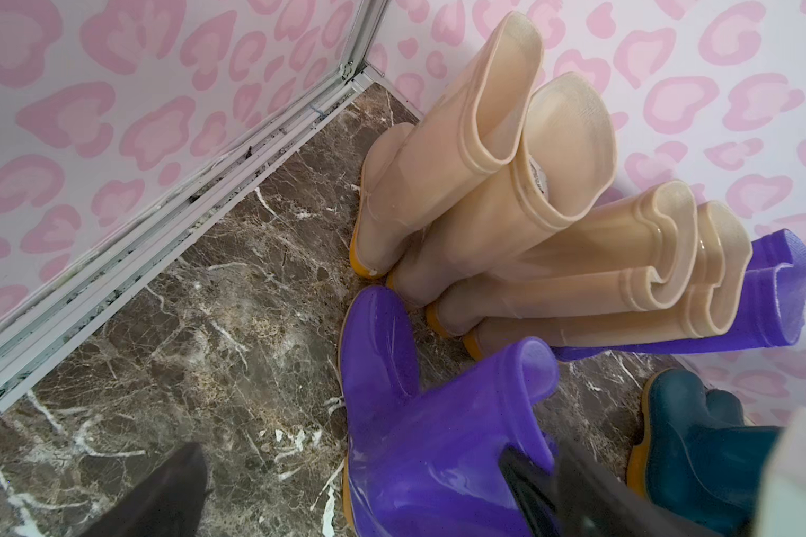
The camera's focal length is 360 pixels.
(1) In which direction and by how much should the end effector translate sideways to align with the purple rain boot at x=429, y=505?
Solution: right 0.032 meters
(2) Forward distance along the approach axis, fingertips to the purple rain boot at x=429, y=505?
Solution: 0.066 meters
